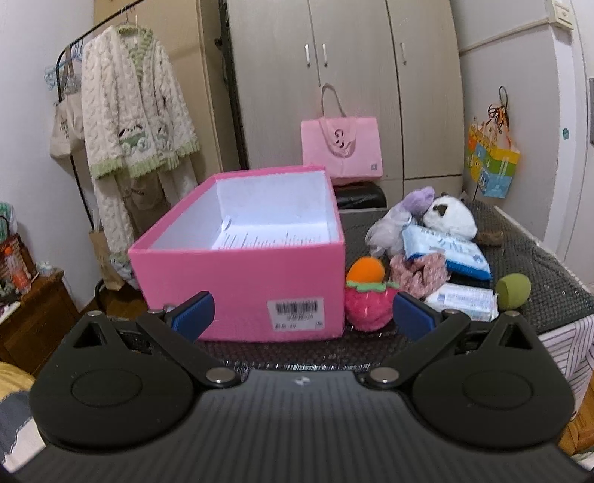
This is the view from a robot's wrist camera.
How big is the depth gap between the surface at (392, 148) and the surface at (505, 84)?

Around 44.8 cm

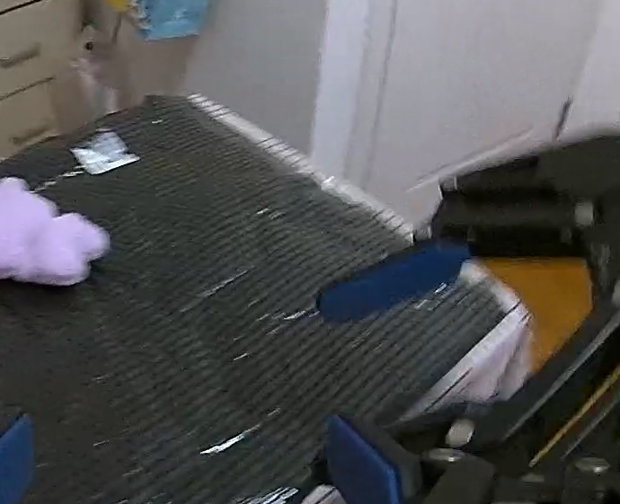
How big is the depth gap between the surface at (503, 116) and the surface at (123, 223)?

Around 96.1 cm

